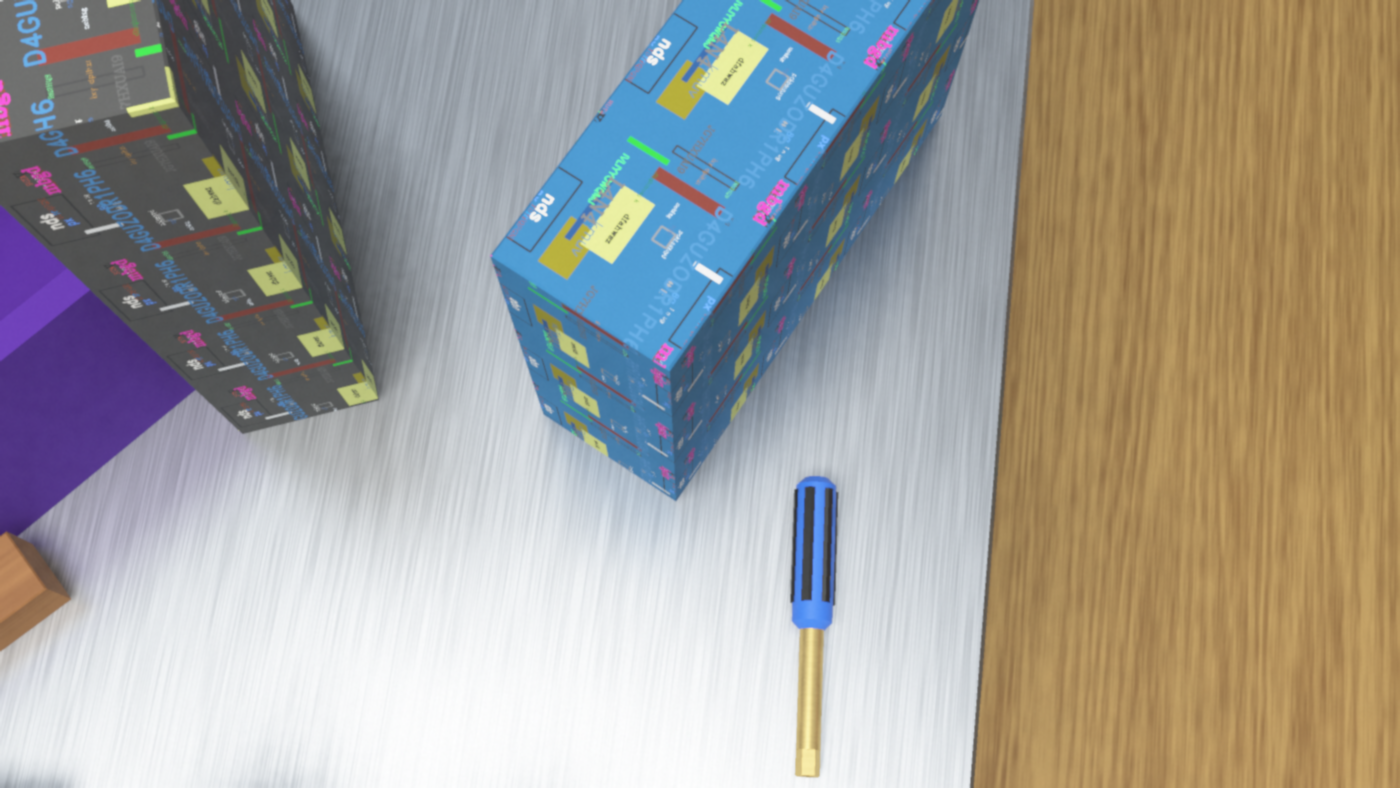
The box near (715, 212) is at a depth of 19 inches.
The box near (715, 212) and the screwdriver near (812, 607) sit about 8 inches from each other.
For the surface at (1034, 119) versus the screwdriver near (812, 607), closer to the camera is the screwdriver near (812, 607).
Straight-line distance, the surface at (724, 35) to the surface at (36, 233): 8 inches.
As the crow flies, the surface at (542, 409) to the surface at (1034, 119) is 44 inches.
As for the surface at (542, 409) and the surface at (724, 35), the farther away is the surface at (542, 409).
